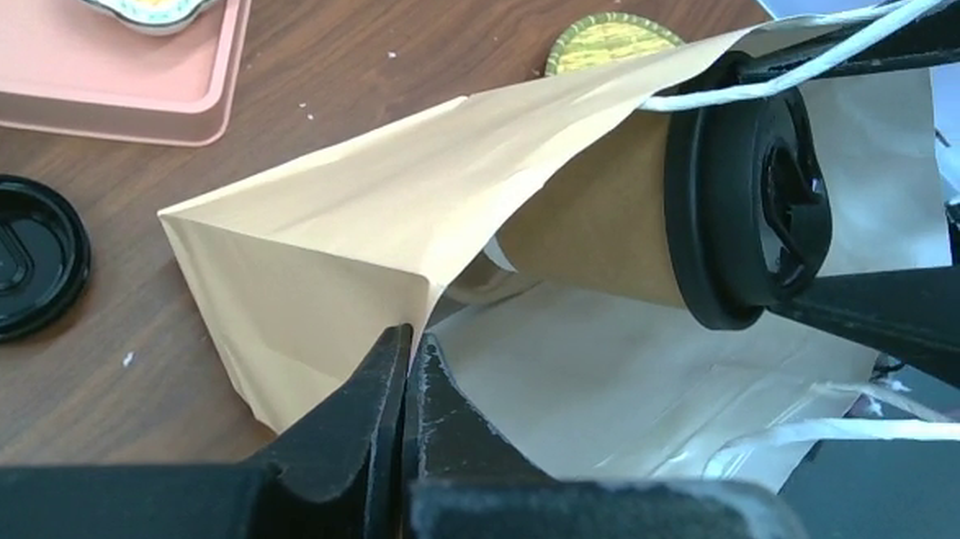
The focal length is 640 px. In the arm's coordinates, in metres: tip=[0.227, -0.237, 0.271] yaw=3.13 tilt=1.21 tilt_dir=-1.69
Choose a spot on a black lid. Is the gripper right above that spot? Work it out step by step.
Black lid: at (2, 249)
Going straight down, the gripper lands at: (298, 423)
Gap right in the image ≈ -0.167 m
Gap up in the image ≈ 0.084 m
Image right, in the arm's axes = (cos(yaw), sin(yaw)) = (cos(3.13), sin(3.13)) = (-1.000, 0.012)
Image up, in the arm's axes = (-sin(yaw), cos(yaw)) = (-0.012, -1.000)
Move = gap right · image right + gap up · image up = -0.167 · (-1.000, 0.012) + 0.084 · (-0.012, -1.000) = (0.166, -0.086) m
Goal = tip + move = (0.227, -0.237) + (0.166, -0.086) = (0.393, -0.323) m
Length of the move = √(0.166² + (-0.086)²) = 0.187 m
Lined up (within 0.02 m)? 0.187 ≥ 0.02, so no
